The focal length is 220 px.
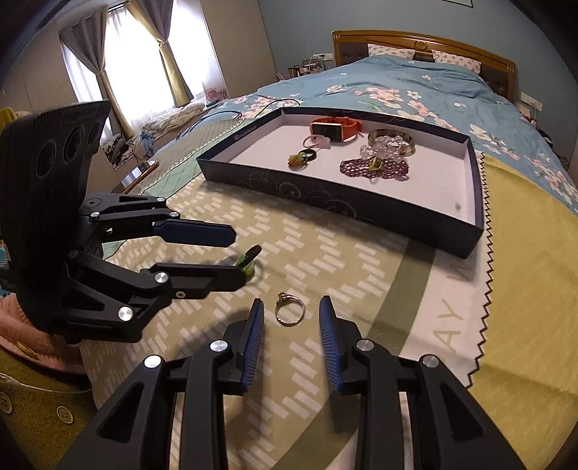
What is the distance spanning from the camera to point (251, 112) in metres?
0.780

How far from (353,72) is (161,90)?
2021mm

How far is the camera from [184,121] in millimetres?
1754

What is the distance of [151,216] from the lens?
0.135 meters

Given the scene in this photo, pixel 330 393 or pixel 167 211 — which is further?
pixel 167 211

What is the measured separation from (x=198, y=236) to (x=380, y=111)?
54.8 cm

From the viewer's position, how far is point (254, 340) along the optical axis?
92mm

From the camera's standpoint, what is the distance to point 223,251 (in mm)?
178

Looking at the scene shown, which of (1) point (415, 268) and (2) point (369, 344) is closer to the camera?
(2) point (369, 344)

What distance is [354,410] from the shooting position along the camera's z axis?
90 mm

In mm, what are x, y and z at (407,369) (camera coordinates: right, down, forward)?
(45, 45, 67)

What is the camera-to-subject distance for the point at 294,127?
0.324 m

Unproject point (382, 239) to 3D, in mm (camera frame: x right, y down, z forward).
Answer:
(68, -8, 155)

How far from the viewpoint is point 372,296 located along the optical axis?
0.129 metres

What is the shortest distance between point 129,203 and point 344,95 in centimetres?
66.6

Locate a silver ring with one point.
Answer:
(289, 309)

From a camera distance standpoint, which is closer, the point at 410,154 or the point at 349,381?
the point at 349,381

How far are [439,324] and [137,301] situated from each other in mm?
163
